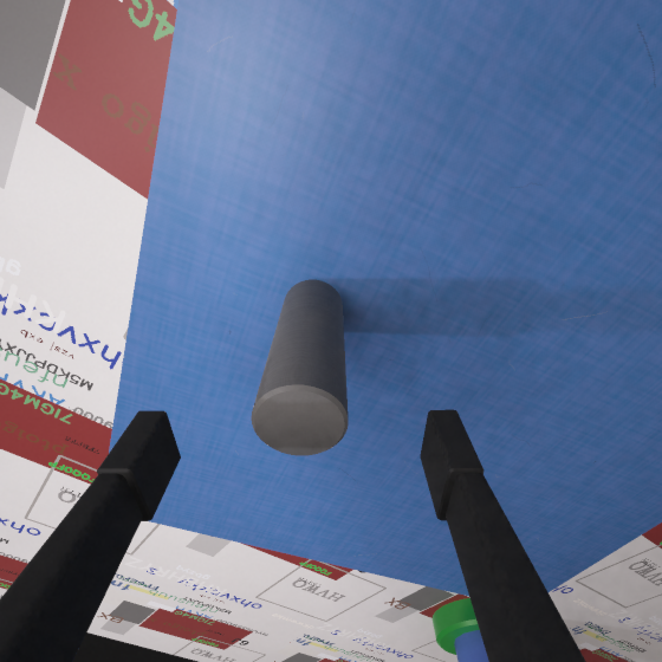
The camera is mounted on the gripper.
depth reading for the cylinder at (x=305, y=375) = 10.5 centimeters
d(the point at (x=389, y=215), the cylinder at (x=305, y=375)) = 9.1 centimeters
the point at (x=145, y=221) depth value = 15.9 centimeters
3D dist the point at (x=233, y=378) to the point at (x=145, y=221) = 9.6 centimeters
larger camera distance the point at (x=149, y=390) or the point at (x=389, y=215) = the point at (x=149, y=390)
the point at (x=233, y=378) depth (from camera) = 20.5 centimeters
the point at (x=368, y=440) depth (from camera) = 23.1 centimeters
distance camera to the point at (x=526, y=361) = 19.7 centimeters
